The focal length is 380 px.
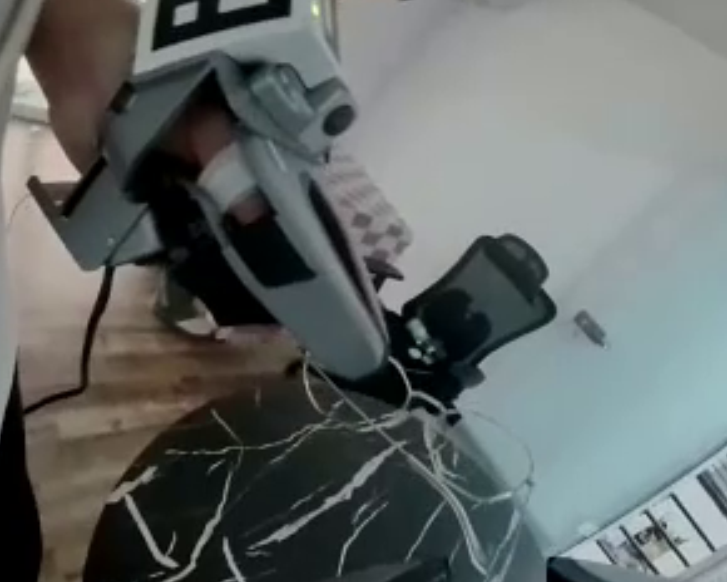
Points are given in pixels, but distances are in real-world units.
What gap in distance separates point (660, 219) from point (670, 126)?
51.3cm

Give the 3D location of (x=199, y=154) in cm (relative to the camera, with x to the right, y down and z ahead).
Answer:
(-6.5, -5.3, 15.4)

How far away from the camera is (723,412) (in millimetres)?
1051

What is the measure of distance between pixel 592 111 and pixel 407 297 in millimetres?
1495

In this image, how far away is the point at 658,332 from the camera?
1328 millimetres

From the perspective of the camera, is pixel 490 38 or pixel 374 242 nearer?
pixel 374 242

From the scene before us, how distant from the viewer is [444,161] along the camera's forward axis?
2346 millimetres

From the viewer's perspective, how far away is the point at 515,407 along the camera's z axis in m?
1.746

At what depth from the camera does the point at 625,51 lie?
1.660 meters

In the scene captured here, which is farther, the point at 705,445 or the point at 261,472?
the point at 705,445

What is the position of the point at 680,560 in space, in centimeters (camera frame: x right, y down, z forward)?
(164.6, 146.1, 120.7)

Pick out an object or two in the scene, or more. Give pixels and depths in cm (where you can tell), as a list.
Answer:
- table [244, 507]: 47.3 cm
- glasses [449, 452]

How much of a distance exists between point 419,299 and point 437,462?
1177mm

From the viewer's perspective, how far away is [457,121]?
7.690 feet

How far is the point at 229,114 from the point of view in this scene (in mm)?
149

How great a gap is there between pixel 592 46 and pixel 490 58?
0.662 metres

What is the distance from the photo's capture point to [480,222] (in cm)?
209.3

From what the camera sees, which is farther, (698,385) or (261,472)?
(698,385)
